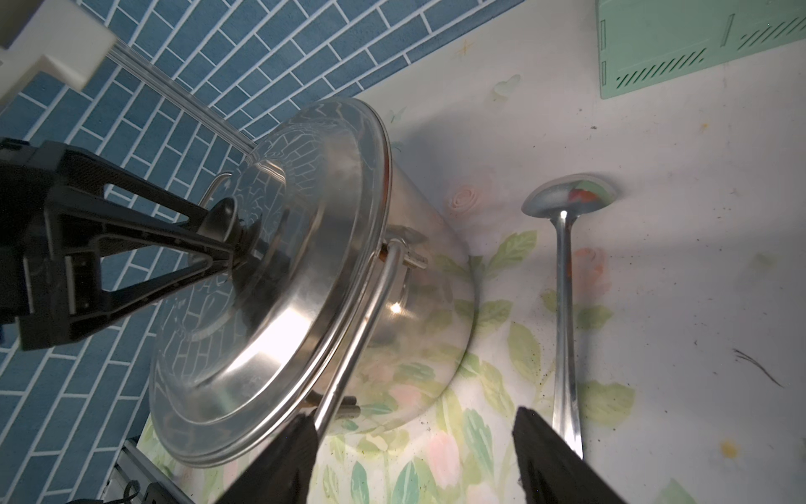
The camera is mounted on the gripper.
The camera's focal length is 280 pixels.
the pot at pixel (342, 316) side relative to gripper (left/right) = left
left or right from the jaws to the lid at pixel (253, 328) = left
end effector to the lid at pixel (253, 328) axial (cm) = 6.3
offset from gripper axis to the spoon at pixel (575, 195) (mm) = 154 to the right / 22 up
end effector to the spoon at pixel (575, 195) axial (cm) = 19.9
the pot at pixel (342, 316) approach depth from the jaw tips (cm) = 5.3
